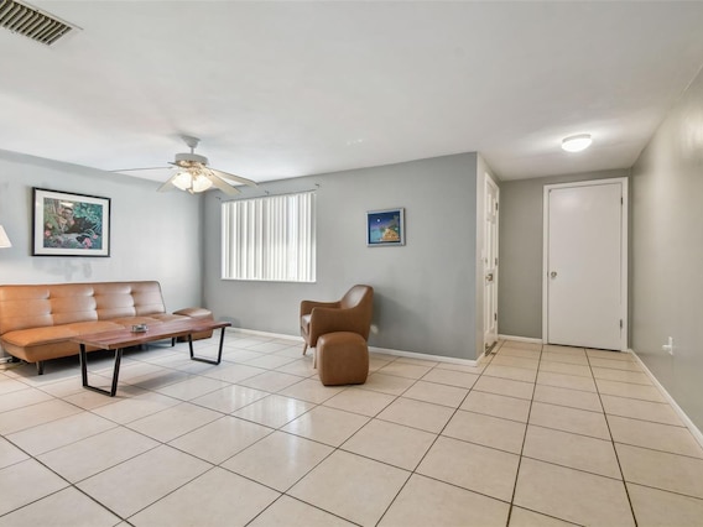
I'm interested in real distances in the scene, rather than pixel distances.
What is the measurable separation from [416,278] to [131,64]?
3325 mm

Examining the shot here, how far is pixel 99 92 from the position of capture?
8.64 ft

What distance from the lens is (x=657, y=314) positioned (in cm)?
319

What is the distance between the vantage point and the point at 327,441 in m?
2.28

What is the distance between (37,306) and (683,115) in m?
6.38

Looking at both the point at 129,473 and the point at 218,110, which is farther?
the point at 218,110

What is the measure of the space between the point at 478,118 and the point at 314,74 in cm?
150

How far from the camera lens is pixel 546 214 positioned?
4963 mm

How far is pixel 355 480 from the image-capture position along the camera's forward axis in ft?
6.12

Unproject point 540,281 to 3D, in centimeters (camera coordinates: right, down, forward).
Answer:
(270, 26, 503)

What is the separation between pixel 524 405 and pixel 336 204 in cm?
328

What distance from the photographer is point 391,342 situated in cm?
445

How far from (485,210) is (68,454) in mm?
4424

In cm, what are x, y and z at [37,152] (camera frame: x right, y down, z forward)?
(-365, -129, 414)

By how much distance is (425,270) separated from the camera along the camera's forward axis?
4239 mm

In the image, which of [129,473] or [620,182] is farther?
[620,182]

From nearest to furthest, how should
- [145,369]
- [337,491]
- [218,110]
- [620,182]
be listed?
[337,491] < [218,110] < [145,369] < [620,182]

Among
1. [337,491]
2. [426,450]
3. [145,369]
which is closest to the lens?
[337,491]

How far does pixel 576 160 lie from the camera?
4.24m

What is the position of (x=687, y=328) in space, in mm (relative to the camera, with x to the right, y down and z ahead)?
(2354, 455, 2454)

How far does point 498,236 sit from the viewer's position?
526 centimetres

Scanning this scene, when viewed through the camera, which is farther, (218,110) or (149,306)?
(149,306)

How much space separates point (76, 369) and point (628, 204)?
682 centimetres
